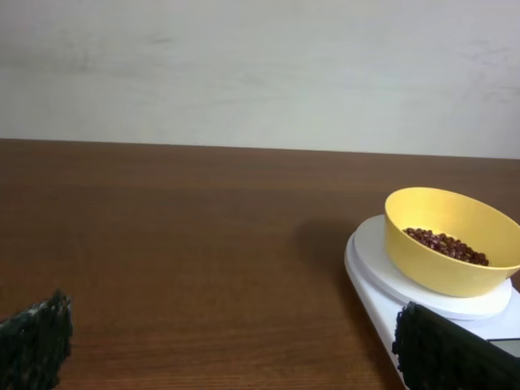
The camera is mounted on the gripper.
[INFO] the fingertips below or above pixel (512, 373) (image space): Above
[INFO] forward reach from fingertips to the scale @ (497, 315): 6.1 inches
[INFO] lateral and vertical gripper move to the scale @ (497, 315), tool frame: Right by 8.8 inches, down by 6.1 inches
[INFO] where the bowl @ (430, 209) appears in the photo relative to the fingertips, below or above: Above
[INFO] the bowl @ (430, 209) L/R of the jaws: Right
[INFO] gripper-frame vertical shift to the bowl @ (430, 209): Down by 4.0 inches
